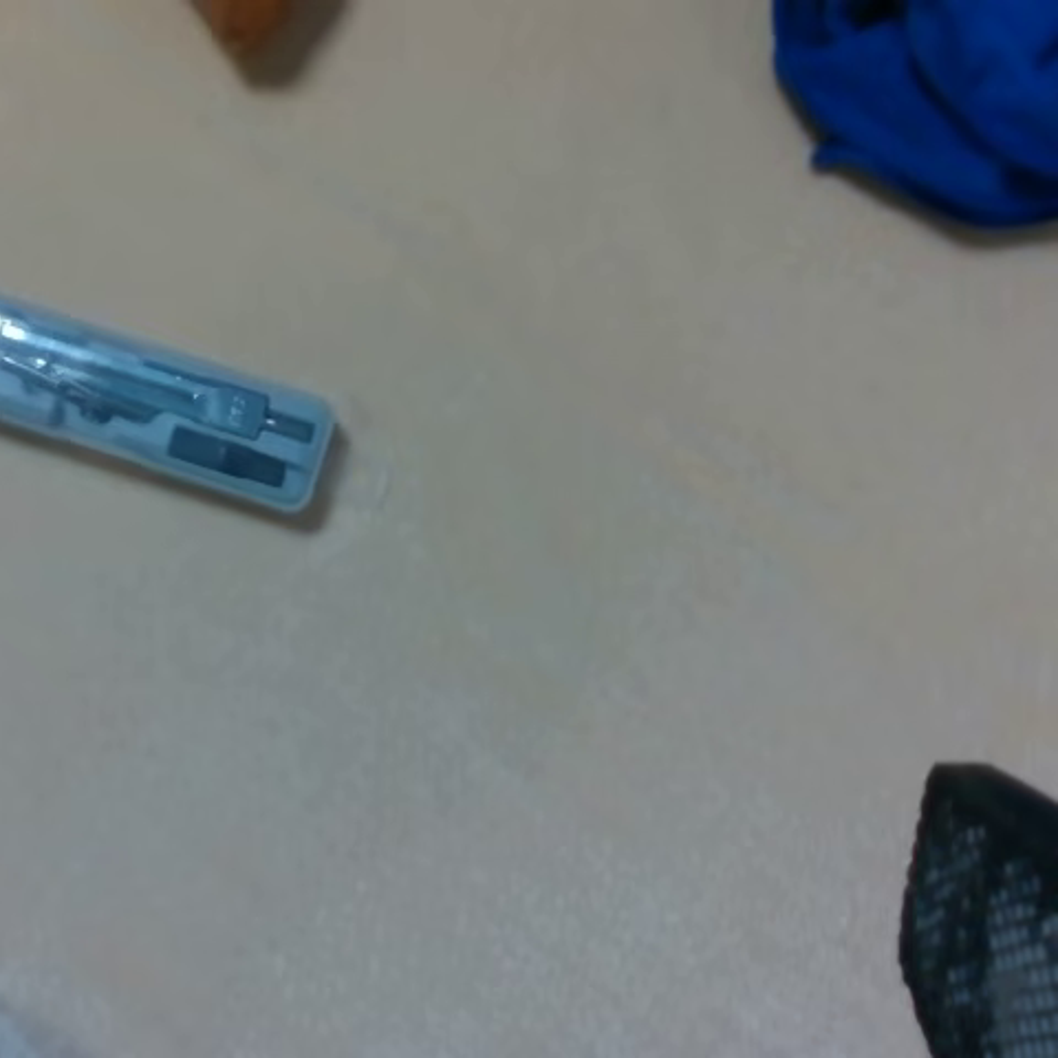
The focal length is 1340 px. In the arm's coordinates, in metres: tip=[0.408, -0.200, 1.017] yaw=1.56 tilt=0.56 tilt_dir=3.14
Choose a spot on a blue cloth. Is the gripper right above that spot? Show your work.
Blue cloth: at (929, 98)
Where the gripper would land: (333, 782)
Gap right in the picture ≈ 0.175 m
Gap up in the picture ≈ 0.201 m
Picture right, in the arm's axes = (cos(yaw), sin(yaw)) = (cos(1.56), sin(1.56)) = (0.011, 1.000)
Picture up, in the arm's axes = (-sin(yaw), cos(yaw)) = (-1.000, 0.011)
Move = gap right × picture right + gap up × picture up = 0.175 × (0.011, 1.000) + 0.201 × (-1.000, 0.011) = (-0.199, 0.177) m
Goal = tip + move = (0.408, -0.200) + (-0.199, 0.177) = (0.209, -0.023) m
Distance to move = √((-0.199)² + 0.177²) = 0.266 m
Lined up (within 0.02 m)? 0.266 ≥ 0.02, so no
